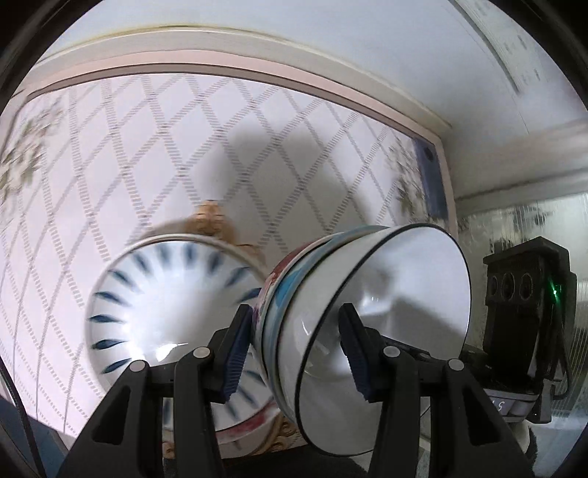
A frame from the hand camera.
| the plate at (158, 305) z-depth | 0.18 m |
| the patterned tabletop at (154, 154) depth from viewpoint | 0.20 m |
| excess range of point (184, 264) relative to point (228, 350) | 0.11 m |
| extra camera distance point (409, 213) compared to point (145, 218) | 0.14 m |
| point (278, 353) or point (317, 149) in front | point (278, 353) |
| point (486, 192) depth estimate | 0.39 m |
